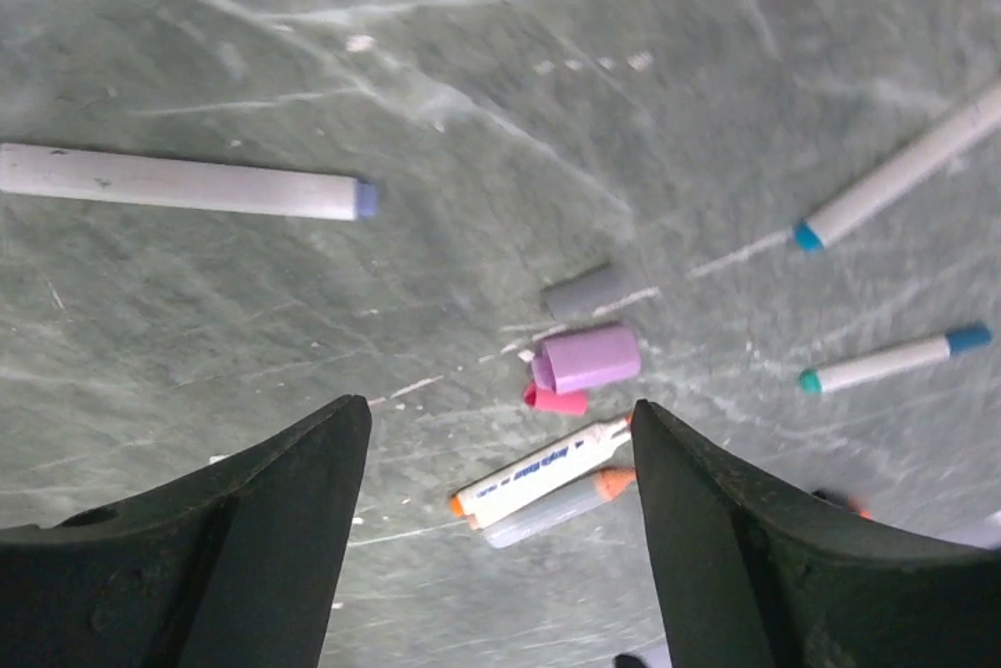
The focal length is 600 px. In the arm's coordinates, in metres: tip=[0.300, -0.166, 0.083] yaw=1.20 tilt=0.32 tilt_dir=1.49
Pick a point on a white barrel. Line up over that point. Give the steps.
White barrel: pixel (41, 170)
Spot straight below the gripper: (434, 223)
Gap right in the image ≈ -0.099 m
Gap up in the image ≈ 0.041 m
Image right, in the arm's axes = (cos(yaw), sin(yaw)) = (cos(1.20), sin(1.20)) = (0.362, 0.932)
Image up, in the arm's axes = (-sin(yaw), cos(yaw)) = (-0.932, 0.362)
Move = gap right · image right + gap up · image up = -0.099 · (0.362, 0.932) + 0.041 · (-0.932, 0.362) = (-0.074, -0.077) m
Goal = tip + move = (0.300, -0.166) + (-0.074, -0.077) = (0.226, -0.243) m
Distance to move = √((-0.074)² + (-0.077)²) = 0.107 m
Lined up already (within 0.02 m)? 0.107 ≥ 0.02, so no
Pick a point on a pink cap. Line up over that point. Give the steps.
Pink cap: pixel (548, 402)
Spot straight below the gripper: (434, 223)
Gap right in the image ≈ 0.041 m
Gap up in the image ≈ -0.102 m
Image right, in the arm's axes = (cos(yaw), sin(yaw)) = (cos(1.20), sin(1.20)) = (0.362, 0.932)
Image up, in the arm's axes = (-sin(yaw), cos(yaw)) = (-0.932, 0.362)
Move = gap right · image right + gap up · image up = 0.041 · (0.362, 0.932) + (-0.102) · (-0.932, 0.362) = (0.110, 0.001) m
Goal = tip + move = (0.300, -0.166) + (0.110, 0.001) = (0.410, -0.165) m
Distance to move = √(0.110² + 0.001²) = 0.110 m
Lined up already (within 0.02 m)? 0.110 ≥ 0.02, so no
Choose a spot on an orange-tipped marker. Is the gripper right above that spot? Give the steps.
Orange-tipped marker: pixel (597, 487)
Spot straight below the gripper: (434, 223)
Gap right in the image ≈ 0.073 m
Gap up in the image ≈ -0.190 m
Image right, in the arm's axes = (cos(yaw), sin(yaw)) = (cos(1.20), sin(1.20)) = (0.362, 0.932)
Image up, in the arm's axes = (-sin(yaw), cos(yaw)) = (-0.932, 0.362)
Move = gap right · image right + gap up · image up = 0.073 · (0.362, 0.932) + (-0.190) · (-0.932, 0.362) = (0.204, -0.001) m
Goal = tip + move = (0.300, -0.166) + (0.204, -0.001) = (0.504, -0.167) m
Distance to move = √(0.204² + (-0.001)²) = 0.204 m
Lined up (within 0.02 m)? 0.204 ≥ 0.02, so no
